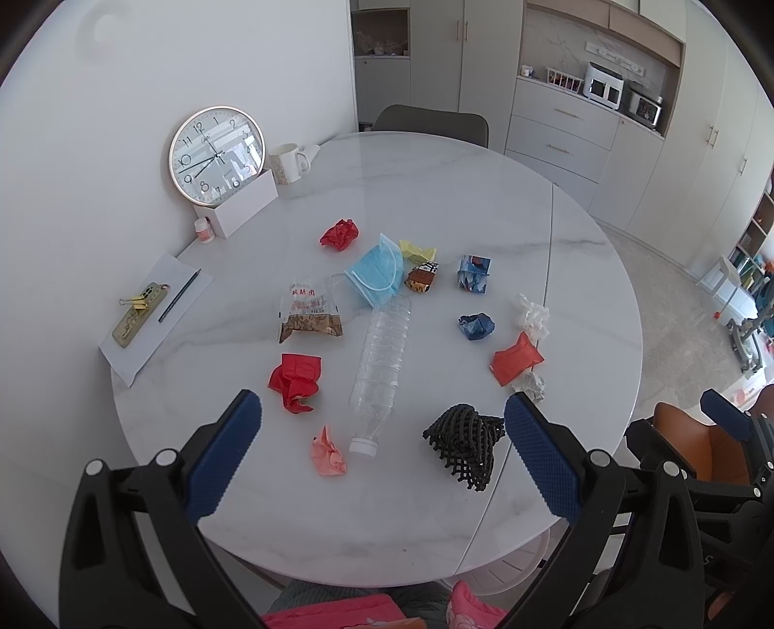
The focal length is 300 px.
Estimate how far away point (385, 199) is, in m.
0.67
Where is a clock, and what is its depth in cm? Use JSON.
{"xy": [216, 154], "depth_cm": 55.0}
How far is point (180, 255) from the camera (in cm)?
59.2
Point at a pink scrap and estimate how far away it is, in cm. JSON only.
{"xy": [329, 453], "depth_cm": 32.8}
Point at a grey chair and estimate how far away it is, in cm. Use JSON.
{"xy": [431, 121], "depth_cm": 95.5}
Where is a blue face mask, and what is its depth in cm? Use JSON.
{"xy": [378, 276], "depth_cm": 46.1}
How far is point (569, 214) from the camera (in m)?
0.65
